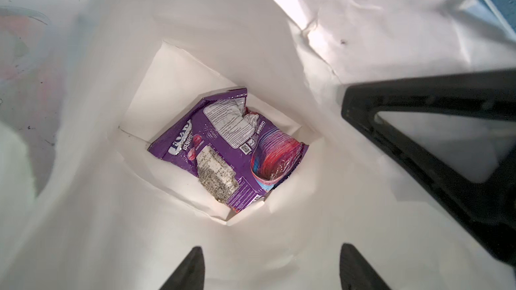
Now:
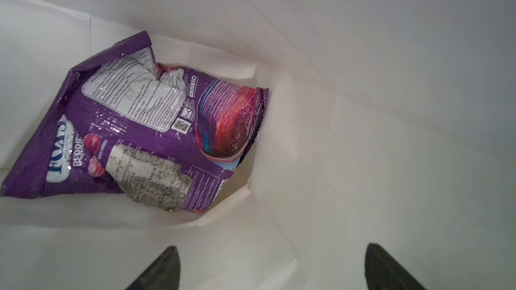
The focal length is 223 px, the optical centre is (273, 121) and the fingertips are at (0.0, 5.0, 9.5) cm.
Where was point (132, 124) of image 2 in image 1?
[219, 137]
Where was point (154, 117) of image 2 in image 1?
[232, 137]
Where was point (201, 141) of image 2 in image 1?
[253, 163]
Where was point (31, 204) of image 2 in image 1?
[154, 163]
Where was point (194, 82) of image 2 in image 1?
[262, 125]
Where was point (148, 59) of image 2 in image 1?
[242, 103]
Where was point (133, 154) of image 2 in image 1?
[213, 154]
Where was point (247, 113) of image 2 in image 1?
[288, 157]
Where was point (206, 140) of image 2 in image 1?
[256, 164]
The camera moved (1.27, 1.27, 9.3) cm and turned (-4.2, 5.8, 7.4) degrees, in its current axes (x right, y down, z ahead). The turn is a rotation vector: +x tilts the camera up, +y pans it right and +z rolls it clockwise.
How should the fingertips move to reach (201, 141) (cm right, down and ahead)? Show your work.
In image 1: (253, 163)
Lens distortion: small
Without the rotation = (253, 163) rotated by (4.2, -5.8, -7.4) degrees = (235, 150)
Disparity in x = 235 - 201 = 34 px
Pixels from centre = 235 - 273 = -38 px
Depth = (focal length * move right - pixels from centre * move ahead) / disparity = (223 * 1.27 - (-38) * 9.3) / 34 = (283.21 - (-353.4)) / 34 = 636.61 / 34 = 18.7 cm
Right of the camera = (x - centre x) * depth / focal length = (201 - 273) * 18.7 / 223 = -6.0 cm
Down from the camera = (y - centre y) * depth / focal length = (141 - 121) * 18.7 / 223 = 1.7 cm
From the fingertips = (right, down, depth) - fingertips = (-6.0, 1.7, 18.7) - (0.0, 5.0, 9.5) = (-6.0, -3.3, 9.2) cm
Between the fingers? no
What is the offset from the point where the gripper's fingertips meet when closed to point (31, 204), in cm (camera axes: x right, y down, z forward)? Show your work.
In image 1: (154, 163)
Lens distortion: small
Without the rotation = (154, 163) rotated by (4.2, -5.8, -7.4) degrees = (131, 165)
Disparity in x = 131 - 31 = 100 px
Pixels from centre = 131 - 273 = -142 px
Depth = (focal length * move right - pixels from centre * move ahead) / disparity = (223 * 1.27 - (-142) * 9.3) / 100 = (283.21 - (-1320.6)) / 100 = 1603.81 / 100 = 16.0 cm
Right of the camera ≈ -17.4 cm
Down from the camera ≈ 5.5 cm
From the fingertips = (right, down, depth) - fingertips = (-17.4, 5.5, 16.0) - (0.0, 5.0, 9.5) = (-17.4, 0.5, 6.5) cm
Between the fingers? no
